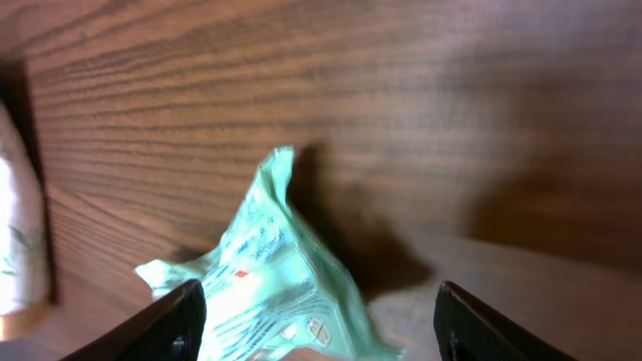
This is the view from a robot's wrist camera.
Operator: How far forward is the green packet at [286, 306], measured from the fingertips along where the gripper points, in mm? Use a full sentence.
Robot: Along the gripper's pointing direction, the green packet at [286, 306] lies ahead of the fingertips by 26mm.
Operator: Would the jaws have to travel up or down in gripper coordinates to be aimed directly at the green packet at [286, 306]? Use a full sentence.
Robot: In gripper coordinates, the vertical direction toward the green packet at [286, 306] is down.
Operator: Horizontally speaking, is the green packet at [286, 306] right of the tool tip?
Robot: No.
